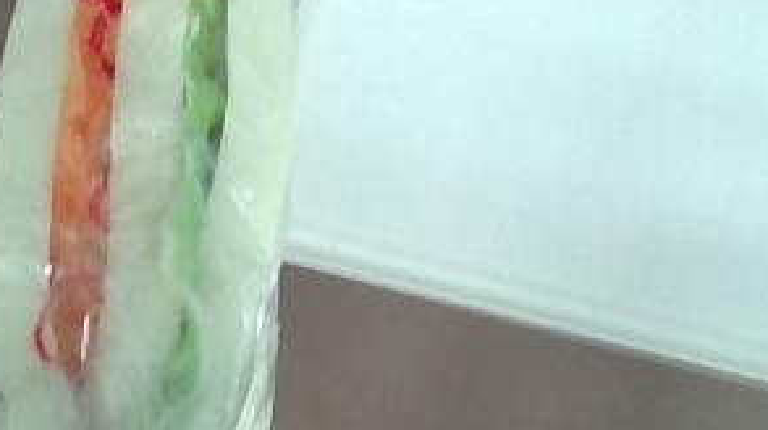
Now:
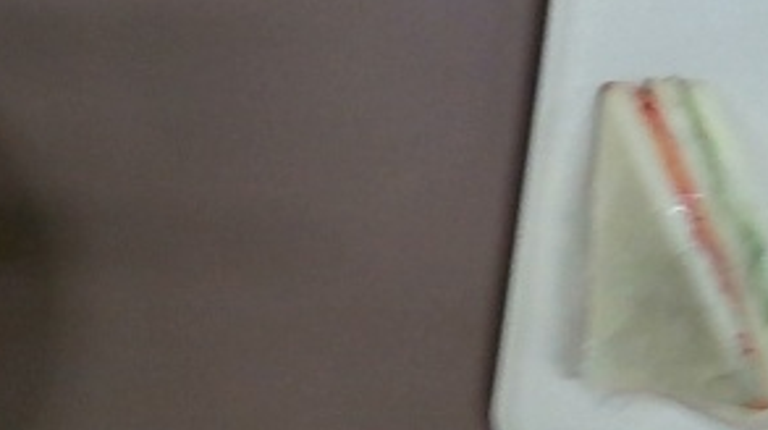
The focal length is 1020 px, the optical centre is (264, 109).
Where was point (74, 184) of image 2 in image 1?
out of view
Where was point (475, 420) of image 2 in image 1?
hidden
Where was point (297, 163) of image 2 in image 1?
out of view
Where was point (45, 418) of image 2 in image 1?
out of view
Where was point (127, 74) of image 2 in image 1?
out of view
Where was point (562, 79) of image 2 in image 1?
out of view
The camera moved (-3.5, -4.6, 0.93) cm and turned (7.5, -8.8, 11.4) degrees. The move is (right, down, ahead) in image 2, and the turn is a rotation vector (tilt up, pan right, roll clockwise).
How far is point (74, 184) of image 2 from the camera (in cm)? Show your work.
In image 1: out of view, so can't triangulate
Depth: about 48.3 cm
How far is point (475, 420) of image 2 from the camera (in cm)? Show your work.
In image 1: hidden, so can't triangulate
Depth: about 50.1 cm
